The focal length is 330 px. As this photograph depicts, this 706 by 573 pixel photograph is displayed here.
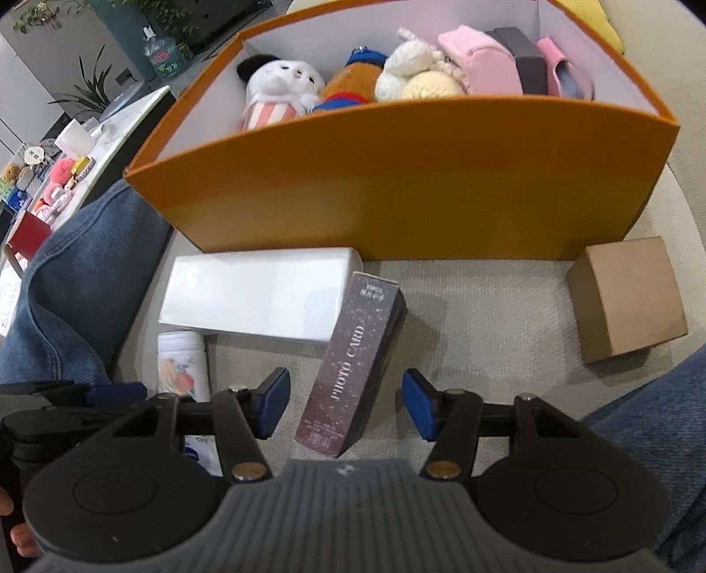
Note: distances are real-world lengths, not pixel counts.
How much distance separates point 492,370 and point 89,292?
31.3cm

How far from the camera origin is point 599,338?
0.133 meters

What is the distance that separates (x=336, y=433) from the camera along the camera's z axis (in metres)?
0.135

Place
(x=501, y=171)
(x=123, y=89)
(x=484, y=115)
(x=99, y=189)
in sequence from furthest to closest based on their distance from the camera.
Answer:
(x=123, y=89) → (x=99, y=189) → (x=501, y=171) → (x=484, y=115)

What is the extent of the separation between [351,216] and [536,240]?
4.19 inches

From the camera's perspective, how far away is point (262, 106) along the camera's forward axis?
233 mm

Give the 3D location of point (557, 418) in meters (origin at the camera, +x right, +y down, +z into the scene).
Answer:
(0.052, 0.030, 0.068)

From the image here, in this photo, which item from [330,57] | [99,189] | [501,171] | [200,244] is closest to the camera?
[501,171]

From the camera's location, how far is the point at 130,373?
24.7cm

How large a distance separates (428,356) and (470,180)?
0.101 meters

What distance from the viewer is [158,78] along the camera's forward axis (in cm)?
198.2

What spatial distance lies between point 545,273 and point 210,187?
0.665ft

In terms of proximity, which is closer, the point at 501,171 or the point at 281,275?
the point at 501,171

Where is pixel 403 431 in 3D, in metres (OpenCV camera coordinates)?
(0.029, 0.074, 0.173)

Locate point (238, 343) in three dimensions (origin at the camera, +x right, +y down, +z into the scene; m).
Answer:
(-0.080, 0.032, 0.224)

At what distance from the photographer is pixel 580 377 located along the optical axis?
0.503 ft

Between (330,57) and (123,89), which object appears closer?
(330,57)

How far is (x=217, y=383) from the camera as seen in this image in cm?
21.8

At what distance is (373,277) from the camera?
148 mm

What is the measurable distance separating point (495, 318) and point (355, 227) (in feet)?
0.318

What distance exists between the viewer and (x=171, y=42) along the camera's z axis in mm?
1768

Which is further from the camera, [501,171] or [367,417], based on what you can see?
[367,417]

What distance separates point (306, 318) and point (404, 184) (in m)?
0.090
